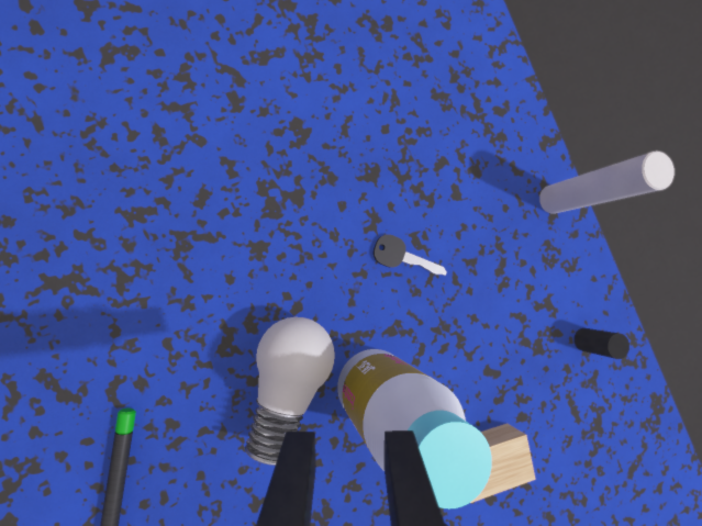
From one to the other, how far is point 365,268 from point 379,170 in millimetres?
62

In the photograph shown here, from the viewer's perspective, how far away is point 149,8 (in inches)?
8.88

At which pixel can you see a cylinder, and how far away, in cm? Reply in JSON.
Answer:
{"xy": [610, 183], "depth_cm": 21.8}

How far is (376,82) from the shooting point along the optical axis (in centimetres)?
25.3

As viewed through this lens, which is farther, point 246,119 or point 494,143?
point 494,143

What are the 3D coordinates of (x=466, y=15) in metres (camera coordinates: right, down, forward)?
(0.078, -0.167, 0.268)

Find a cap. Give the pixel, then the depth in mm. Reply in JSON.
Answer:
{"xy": [602, 343], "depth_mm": 253}

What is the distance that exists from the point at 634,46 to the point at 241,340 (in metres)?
1.51

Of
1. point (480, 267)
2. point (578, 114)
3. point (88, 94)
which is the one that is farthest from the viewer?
point (578, 114)

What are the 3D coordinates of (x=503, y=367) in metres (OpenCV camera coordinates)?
(0.101, 0.069, 0.264)

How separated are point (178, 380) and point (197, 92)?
164 millimetres

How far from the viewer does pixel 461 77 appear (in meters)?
0.27

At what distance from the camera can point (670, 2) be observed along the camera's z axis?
124.0 cm

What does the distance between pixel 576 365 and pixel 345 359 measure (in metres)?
0.16

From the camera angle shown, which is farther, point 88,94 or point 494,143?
point 494,143

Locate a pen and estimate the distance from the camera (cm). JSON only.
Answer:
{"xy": [118, 467], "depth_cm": 20.6}

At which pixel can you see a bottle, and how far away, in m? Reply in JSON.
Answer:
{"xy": [421, 410], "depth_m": 0.156}

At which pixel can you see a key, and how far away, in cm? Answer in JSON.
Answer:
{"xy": [399, 255], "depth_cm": 24.8}

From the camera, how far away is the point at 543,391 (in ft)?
0.89

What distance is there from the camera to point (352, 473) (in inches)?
9.45

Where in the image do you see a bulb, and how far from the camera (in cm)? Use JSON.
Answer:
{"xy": [287, 382], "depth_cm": 19.6}

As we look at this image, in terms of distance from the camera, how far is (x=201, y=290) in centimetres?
22.6

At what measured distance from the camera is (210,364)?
225mm
